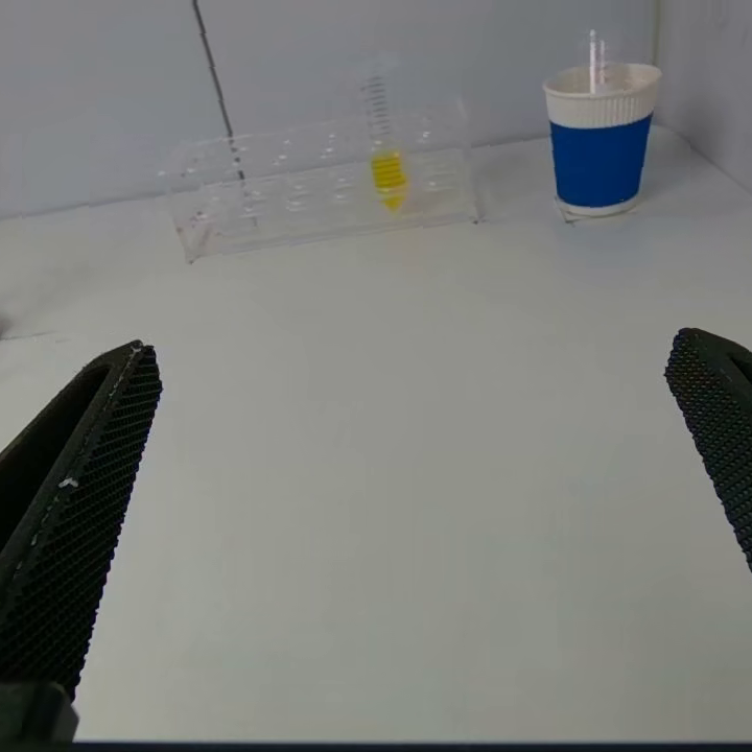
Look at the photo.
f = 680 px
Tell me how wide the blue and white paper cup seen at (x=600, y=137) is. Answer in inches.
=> 2.4 inches, roughly.
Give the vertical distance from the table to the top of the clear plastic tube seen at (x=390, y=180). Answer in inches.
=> It reaches 3.0 inches.
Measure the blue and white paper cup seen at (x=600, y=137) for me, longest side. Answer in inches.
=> It's 3.6 inches long.
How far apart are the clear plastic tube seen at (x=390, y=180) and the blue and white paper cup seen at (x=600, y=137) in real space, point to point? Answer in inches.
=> Around 6.0 inches.
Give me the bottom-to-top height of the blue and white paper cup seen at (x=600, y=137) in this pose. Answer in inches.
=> Its top is 3.5 inches up.
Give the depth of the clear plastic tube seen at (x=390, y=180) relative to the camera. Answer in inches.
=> About 20.5 inches.
